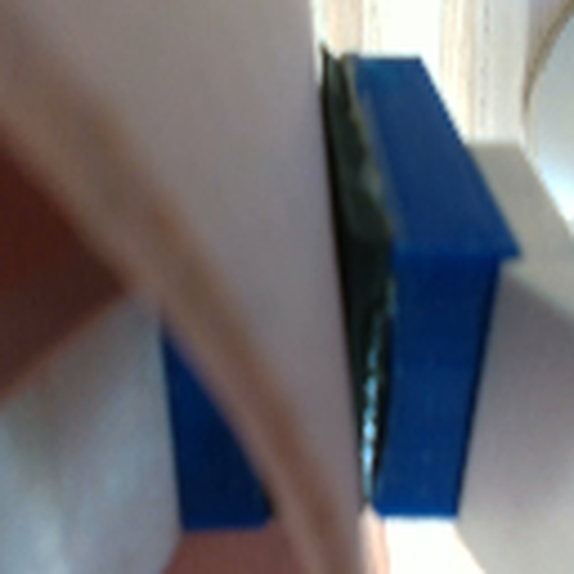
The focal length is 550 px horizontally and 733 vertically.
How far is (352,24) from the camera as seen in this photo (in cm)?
48.0

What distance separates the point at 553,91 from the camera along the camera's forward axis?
501 mm

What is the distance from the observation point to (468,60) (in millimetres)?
493

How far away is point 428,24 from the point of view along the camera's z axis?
1.584 feet

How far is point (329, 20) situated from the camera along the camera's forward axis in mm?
479

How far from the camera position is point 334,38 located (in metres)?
0.48

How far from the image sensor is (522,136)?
513mm

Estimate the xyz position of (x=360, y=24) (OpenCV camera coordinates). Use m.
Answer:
(0.063, -0.169, 0.481)

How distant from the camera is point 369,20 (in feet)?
1.57

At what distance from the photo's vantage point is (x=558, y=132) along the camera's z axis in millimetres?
508

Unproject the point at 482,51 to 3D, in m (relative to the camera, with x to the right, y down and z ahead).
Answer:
(0.171, -0.154, 0.491)

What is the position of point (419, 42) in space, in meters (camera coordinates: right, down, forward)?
(0.115, -0.159, 0.487)
